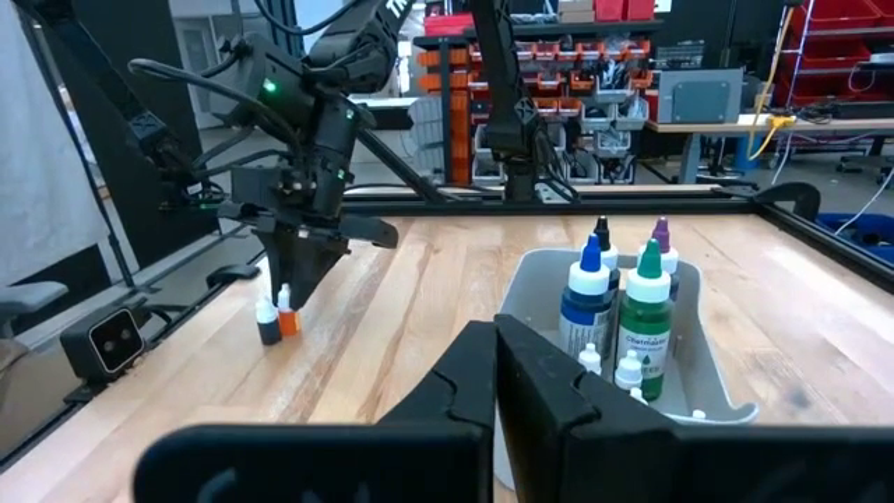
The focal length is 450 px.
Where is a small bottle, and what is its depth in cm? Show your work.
Position in the image: (266, 312)
Edges: (263, 296), (271, 344)
Span in pixels = sqrt((271 - 263)**2 + (344 - 296)**2) = 49 px
Real span ~ 4.6 cm
Depth = focal length * real span / span in pixels = 450 * 4.6 / 49 = 42.2 cm
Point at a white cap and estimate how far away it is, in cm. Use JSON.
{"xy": [629, 375], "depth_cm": 30.4}
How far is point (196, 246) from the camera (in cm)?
295.7
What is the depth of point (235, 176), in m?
0.38
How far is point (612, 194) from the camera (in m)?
0.76
